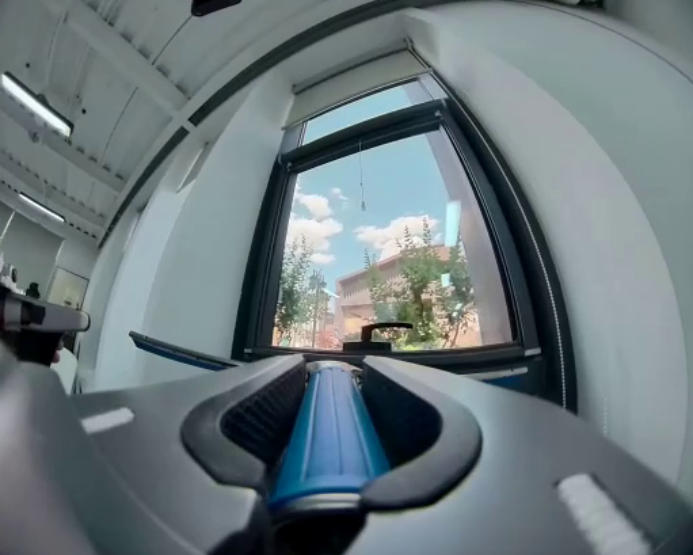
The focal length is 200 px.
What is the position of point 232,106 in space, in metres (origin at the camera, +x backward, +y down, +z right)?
(-1.033, -1.193, -0.798)

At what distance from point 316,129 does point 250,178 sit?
19.10 inches

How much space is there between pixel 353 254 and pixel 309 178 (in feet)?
1.478

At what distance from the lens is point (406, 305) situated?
0.524 m

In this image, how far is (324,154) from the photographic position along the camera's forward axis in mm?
714

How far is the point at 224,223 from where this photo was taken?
0.548m

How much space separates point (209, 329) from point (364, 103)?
1.132 m

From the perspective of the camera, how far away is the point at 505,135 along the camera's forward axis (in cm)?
32.2

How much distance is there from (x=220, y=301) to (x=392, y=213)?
584mm

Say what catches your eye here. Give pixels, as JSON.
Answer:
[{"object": "black-framed window", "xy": [392, 261]}]

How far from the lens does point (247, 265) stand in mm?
618

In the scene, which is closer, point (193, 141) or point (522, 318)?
point (522, 318)

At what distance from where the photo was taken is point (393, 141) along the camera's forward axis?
708mm

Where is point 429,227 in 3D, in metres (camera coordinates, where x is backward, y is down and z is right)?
(-0.566, -0.144, 0.243)

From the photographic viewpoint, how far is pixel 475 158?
1.458ft

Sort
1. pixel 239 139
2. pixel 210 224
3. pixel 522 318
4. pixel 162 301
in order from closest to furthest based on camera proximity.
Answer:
pixel 522 318 → pixel 162 301 → pixel 210 224 → pixel 239 139

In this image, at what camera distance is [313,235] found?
0.723 m

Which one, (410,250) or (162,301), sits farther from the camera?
(410,250)
